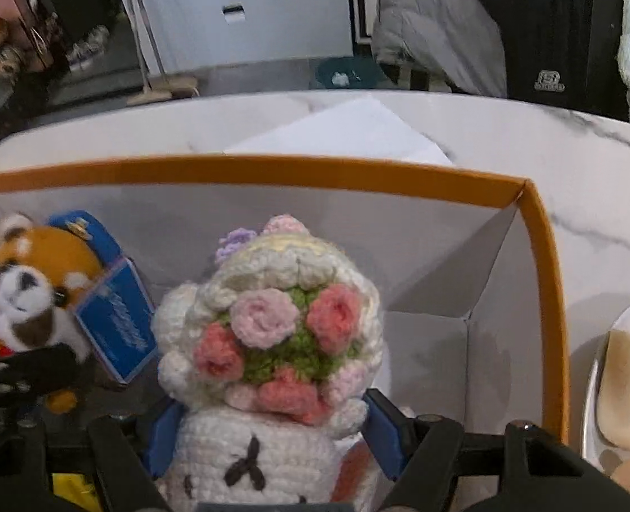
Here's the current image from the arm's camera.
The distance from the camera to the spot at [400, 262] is 20cm.
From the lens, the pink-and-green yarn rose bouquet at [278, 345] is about 10cm away.
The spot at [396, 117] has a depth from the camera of 35cm.
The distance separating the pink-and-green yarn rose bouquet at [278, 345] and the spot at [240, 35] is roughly 194cm.
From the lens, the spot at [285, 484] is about 10cm away.
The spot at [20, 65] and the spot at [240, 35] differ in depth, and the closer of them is the spot at [240, 35].
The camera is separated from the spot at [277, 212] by 19cm.
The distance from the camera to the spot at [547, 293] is 13cm.
